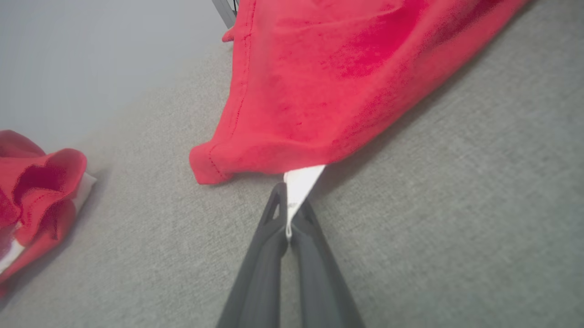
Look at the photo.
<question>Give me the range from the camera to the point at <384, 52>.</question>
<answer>12 cm</answer>
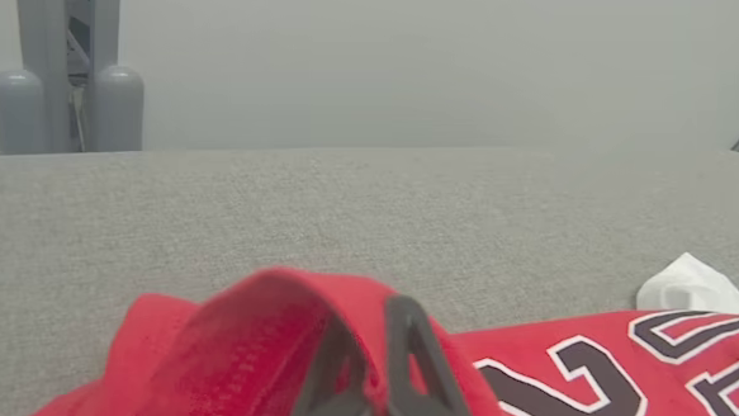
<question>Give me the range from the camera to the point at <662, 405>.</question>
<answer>22 cm</answer>
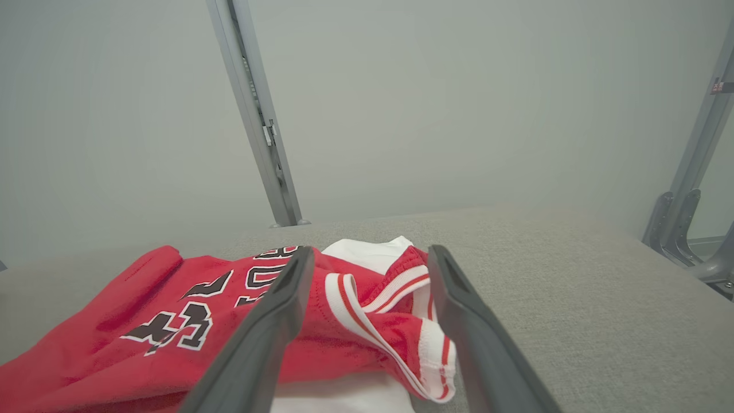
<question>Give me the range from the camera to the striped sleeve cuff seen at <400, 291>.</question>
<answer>21 cm</answer>
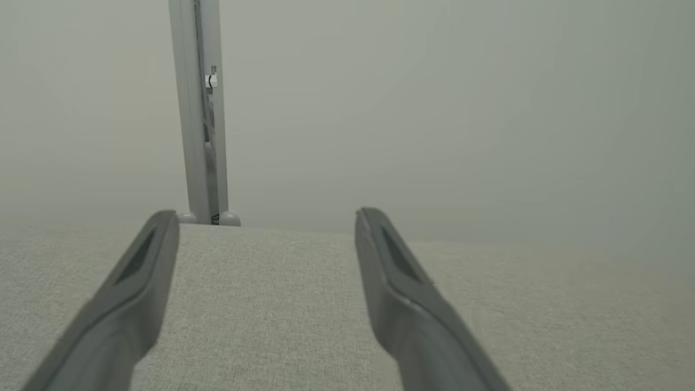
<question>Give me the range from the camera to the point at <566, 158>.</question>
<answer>73 cm</answer>
